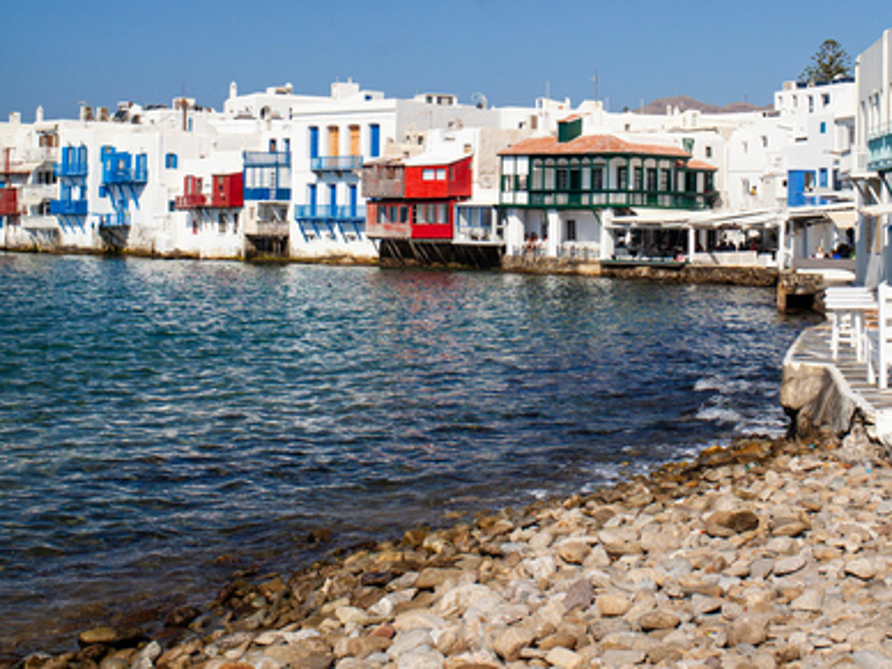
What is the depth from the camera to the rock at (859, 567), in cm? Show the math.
Edge pixels: (844, 564), (878, 571)
True span across the view ~ 20.8 cm
Apparent span = sqrt((878 - 844)**2 + (571 - 564)**2) = 35 px
Focal length ~ 1250 px
Distance from the camera = focal length * true span / apparent span = 1250 * 20.8 / 35 = 742.9 cm
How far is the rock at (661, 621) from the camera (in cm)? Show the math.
Edge pixels: (636, 621), (680, 617)
True span across the view ~ 25.1 cm
Apparent span = sqrt((680 - 636)**2 + (621 - 617)**2) = 44 px
Distance from the camera = focal length * true span / apparent span = 1250 * 25.1 / 44 = 713.1 cm
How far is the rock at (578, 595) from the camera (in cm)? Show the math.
Edge pixels: (582, 578), (582, 609)
True span across the view ~ 18.7 cm
Apparent span = 609 - 578 = 31 px
Distance from the camera = focal length * true span / apparent span = 1250 * 18.7 / 31 = 754.0 cm
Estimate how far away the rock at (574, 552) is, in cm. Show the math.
Edge pixels: (557, 551), (591, 551)
True span across the view ~ 24.2 cm
Apparent span = 591 - 557 = 34 px
Distance from the camera = focal length * true span / apparent span = 1250 * 24.2 / 34 = 889.7 cm
